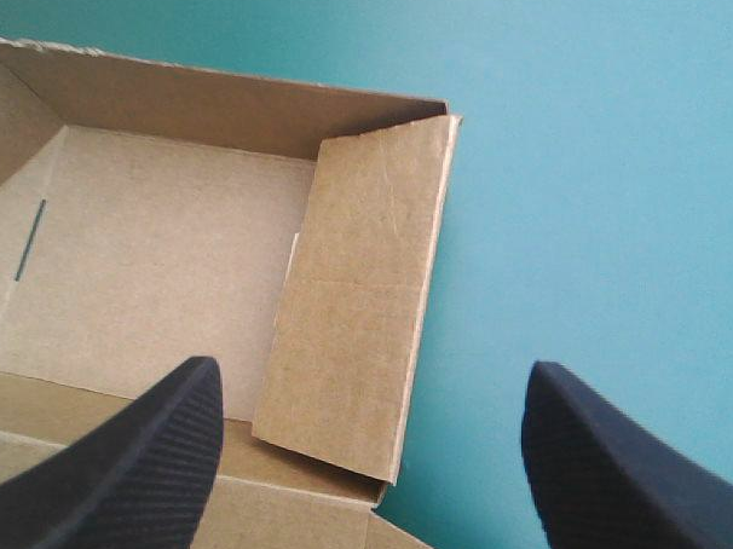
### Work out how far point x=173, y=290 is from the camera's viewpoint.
About 39.4cm.

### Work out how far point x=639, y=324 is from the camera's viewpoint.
About 37.7cm.

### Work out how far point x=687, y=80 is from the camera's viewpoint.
About 40.6cm.

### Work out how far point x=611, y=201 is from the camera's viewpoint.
About 39.4cm.

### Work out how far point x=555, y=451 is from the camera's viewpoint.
About 10.6cm.

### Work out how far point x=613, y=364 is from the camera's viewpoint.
About 37.3cm.

